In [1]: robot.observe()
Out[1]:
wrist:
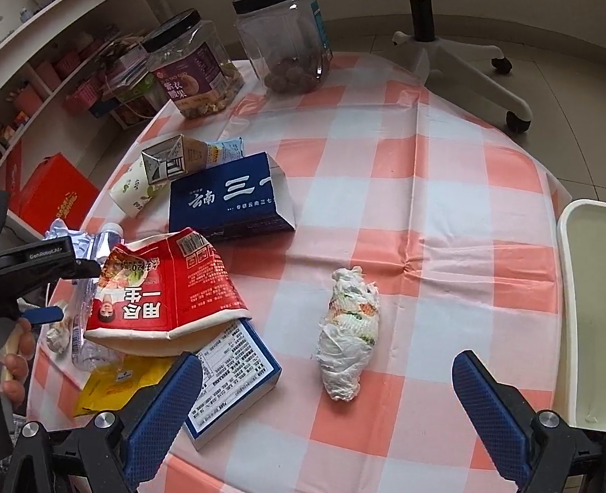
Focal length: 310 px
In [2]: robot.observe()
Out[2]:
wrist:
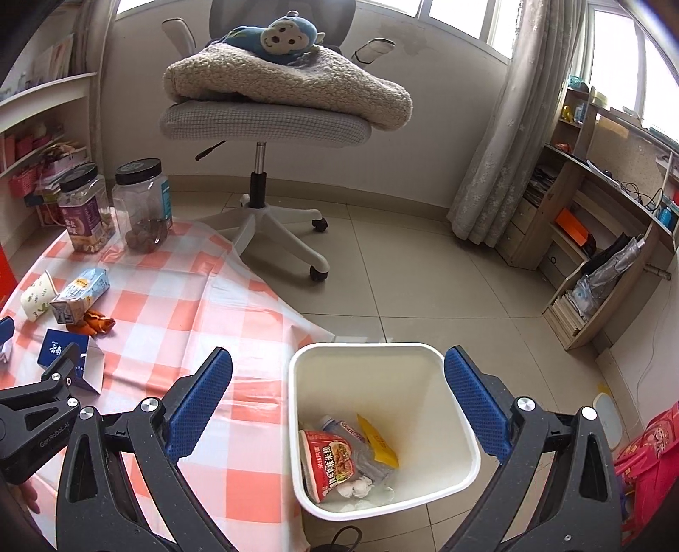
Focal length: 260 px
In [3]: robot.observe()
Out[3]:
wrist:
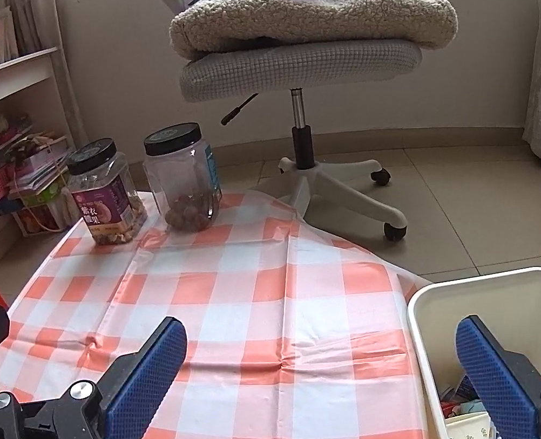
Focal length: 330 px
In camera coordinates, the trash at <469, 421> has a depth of 28 centimeters.
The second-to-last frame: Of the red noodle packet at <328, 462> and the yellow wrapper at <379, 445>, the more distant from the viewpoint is the yellow wrapper.
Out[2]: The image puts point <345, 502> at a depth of 35 centimeters.
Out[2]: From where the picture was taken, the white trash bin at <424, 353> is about 36 centimeters away.
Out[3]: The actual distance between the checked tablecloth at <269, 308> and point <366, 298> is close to 11 centimeters.
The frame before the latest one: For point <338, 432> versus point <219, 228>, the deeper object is point <219, 228>.
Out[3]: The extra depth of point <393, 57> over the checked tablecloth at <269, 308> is 14 centimeters.
